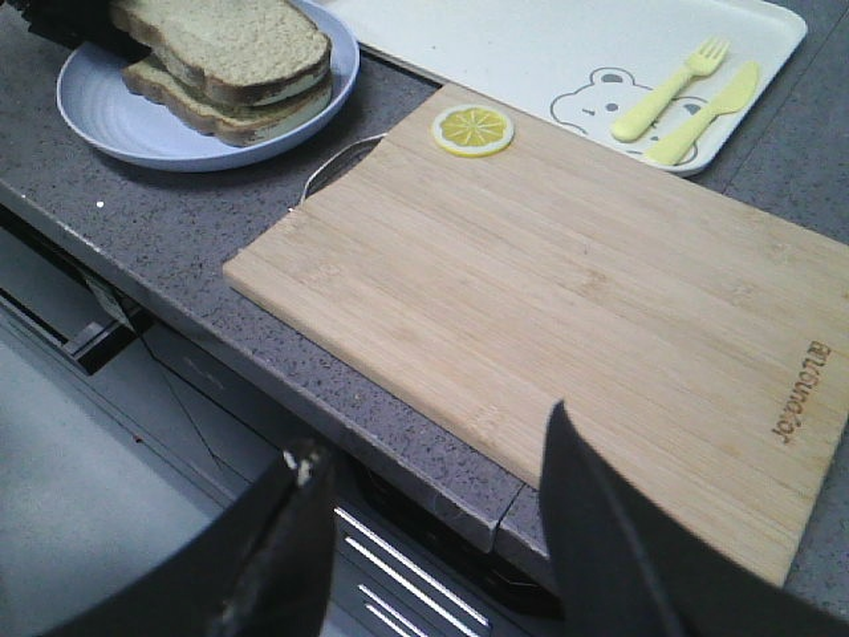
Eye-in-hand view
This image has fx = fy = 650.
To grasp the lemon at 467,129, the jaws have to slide right.
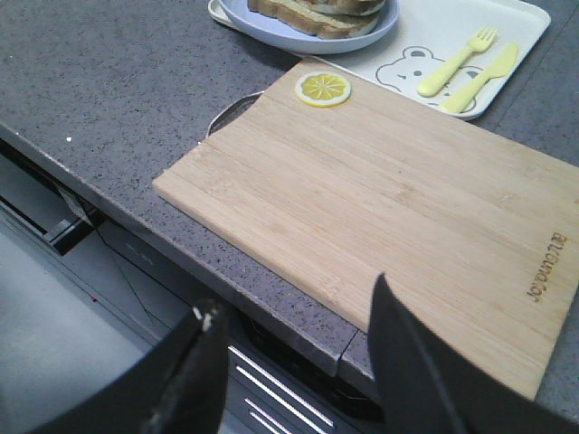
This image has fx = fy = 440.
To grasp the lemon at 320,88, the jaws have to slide right.
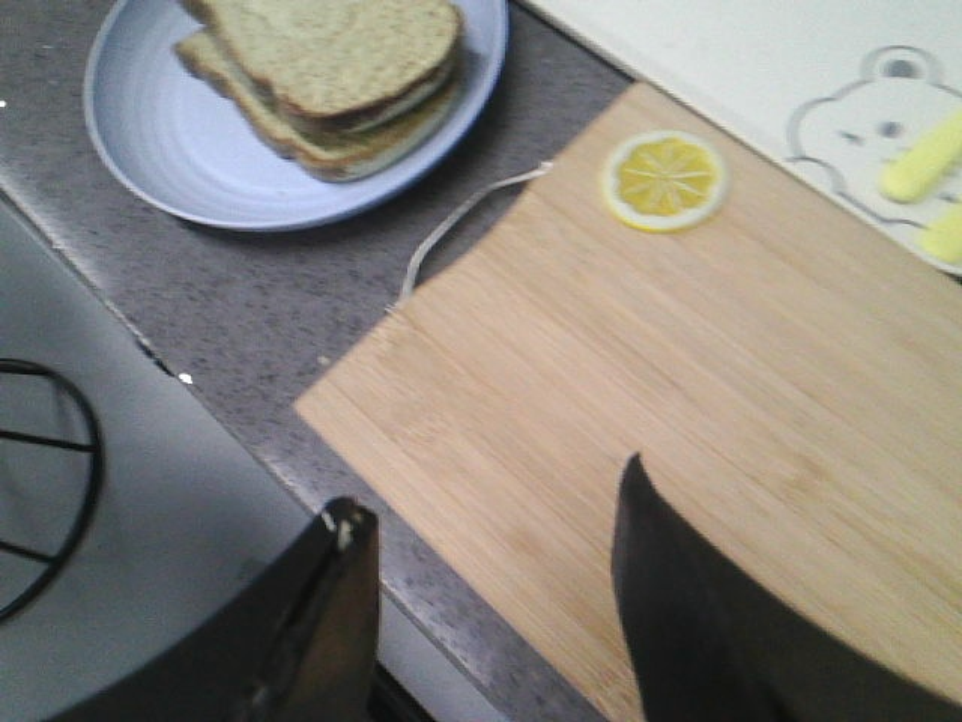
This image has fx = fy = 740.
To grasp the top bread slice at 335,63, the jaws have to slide left.
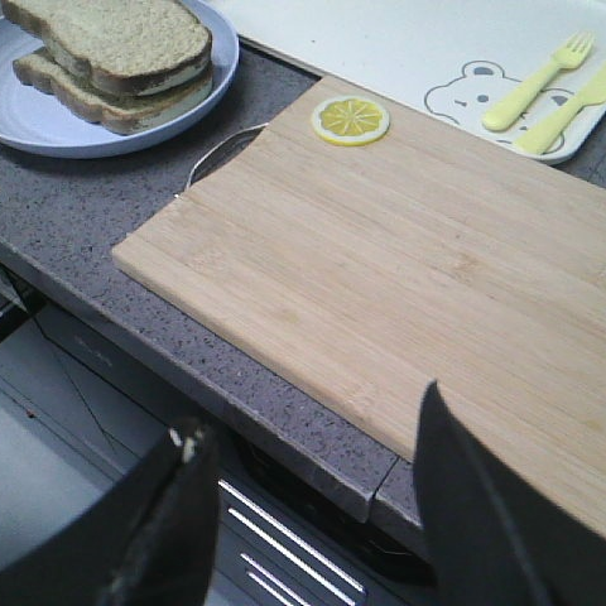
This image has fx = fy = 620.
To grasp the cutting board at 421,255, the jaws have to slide right.
